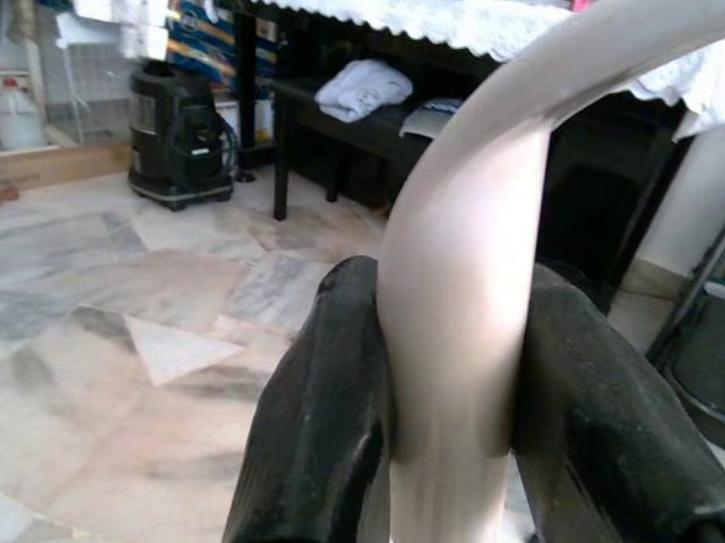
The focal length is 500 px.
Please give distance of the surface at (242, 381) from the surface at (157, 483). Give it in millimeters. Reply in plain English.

distance from the surface at (242, 381) to the surface at (157, 483) is roughly 248 mm

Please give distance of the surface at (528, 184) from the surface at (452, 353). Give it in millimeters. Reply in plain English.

distance from the surface at (528, 184) to the surface at (452, 353) is roughly 24 mm

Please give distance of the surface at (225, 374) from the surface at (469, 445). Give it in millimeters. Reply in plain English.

distance from the surface at (225, 374) to the surface at (469, 445) is roughly 1009 mm

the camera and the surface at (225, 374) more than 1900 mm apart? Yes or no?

no

